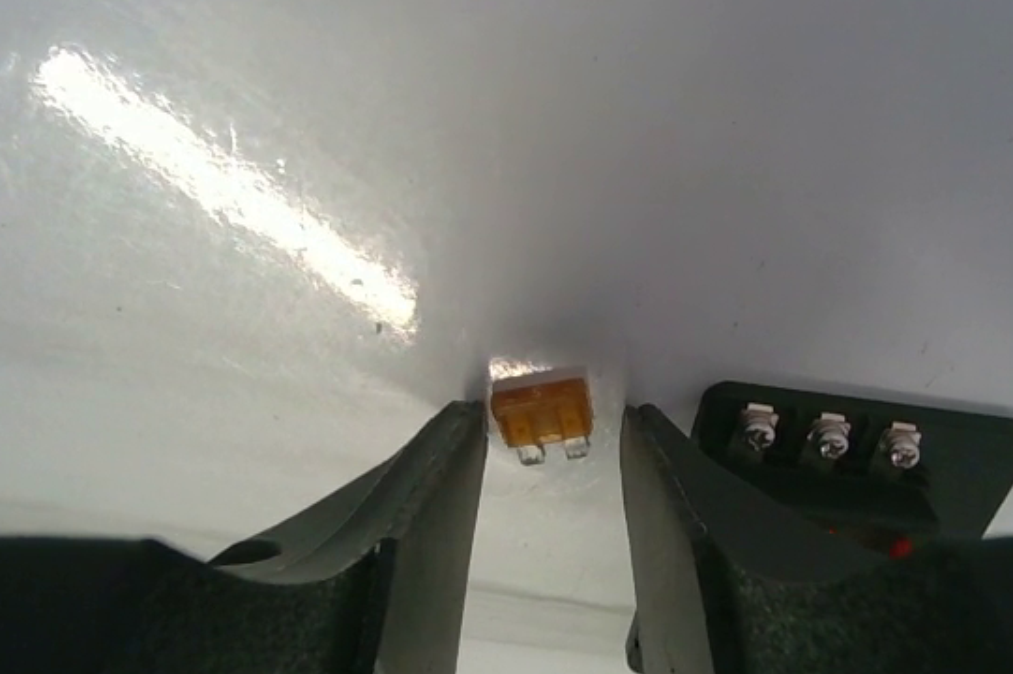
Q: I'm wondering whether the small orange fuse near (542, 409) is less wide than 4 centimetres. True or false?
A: true
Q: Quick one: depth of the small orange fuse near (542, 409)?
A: 14.1 centimetres
